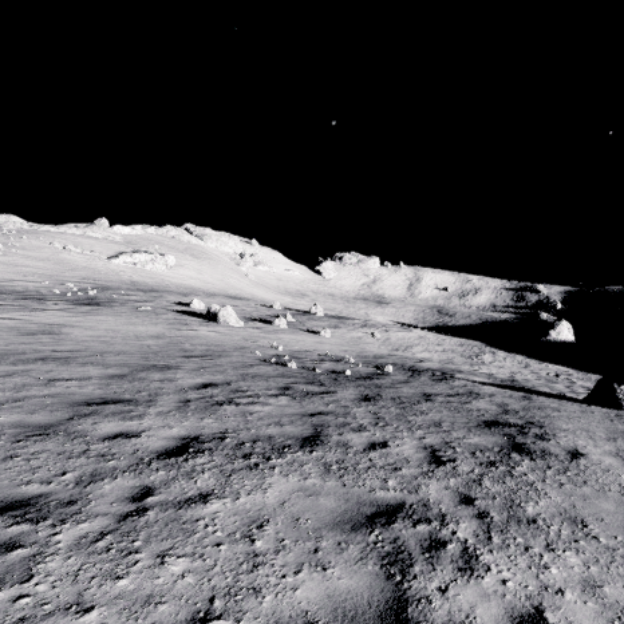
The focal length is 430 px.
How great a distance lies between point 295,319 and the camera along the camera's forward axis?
37920 millimetres

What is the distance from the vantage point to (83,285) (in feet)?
124

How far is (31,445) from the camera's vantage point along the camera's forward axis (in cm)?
605

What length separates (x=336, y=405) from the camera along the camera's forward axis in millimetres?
10114

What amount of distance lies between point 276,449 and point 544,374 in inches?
1051

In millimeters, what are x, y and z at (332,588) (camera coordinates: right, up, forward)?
(190, -2429, 3686)

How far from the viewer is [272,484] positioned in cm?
556

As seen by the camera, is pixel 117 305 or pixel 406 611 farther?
pixel 117 305

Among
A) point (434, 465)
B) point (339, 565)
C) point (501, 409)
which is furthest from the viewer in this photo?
point (501, 409)

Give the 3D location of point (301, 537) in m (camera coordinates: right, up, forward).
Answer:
(-0.09, -2.36, 4.41)

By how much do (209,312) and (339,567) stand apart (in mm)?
25633

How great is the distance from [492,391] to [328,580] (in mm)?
12801

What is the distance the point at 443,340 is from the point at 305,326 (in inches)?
512

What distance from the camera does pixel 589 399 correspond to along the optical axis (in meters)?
14.7

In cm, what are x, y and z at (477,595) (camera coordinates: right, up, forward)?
(151, -259, 376)

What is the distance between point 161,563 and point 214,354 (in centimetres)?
1255

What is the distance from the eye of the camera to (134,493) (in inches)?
197

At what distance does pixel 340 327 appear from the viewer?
3745 cm

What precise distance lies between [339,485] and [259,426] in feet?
8.21

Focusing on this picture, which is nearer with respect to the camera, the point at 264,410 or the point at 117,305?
the point at 264,410

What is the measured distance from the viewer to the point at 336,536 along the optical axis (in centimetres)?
450

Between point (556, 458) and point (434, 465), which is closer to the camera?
point (434, 465)

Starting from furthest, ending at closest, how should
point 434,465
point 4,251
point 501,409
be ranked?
point 4,251 → point 501,409 → point 434,465
